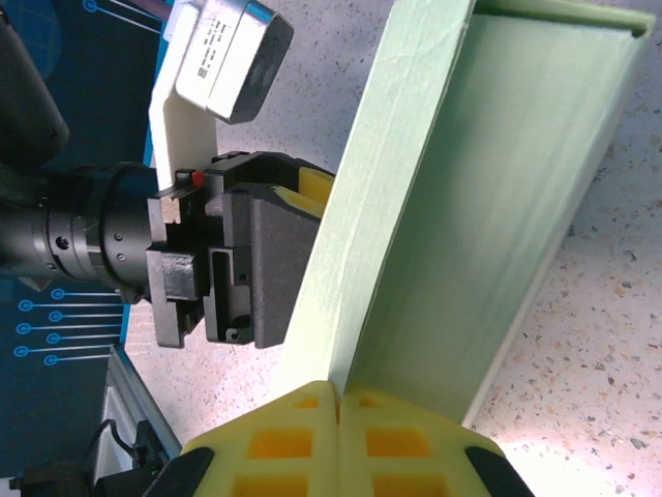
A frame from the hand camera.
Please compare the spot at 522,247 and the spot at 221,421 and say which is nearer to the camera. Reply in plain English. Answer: The spot at 522,247 is nearer the lens.
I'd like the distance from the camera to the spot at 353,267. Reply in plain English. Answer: Roughly 9.1 cm.
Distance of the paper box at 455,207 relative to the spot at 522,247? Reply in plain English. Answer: I get 1.7 cm.
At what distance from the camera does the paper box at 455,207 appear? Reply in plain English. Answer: Depth: 9.3 cm.
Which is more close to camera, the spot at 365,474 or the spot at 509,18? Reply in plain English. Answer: The closer one is the spot at 365,474.
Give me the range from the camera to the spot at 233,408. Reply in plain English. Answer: The depth is 35.7 cm.
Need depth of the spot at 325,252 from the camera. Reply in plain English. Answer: The spot at 325,252 sits about 9.9 cm away.
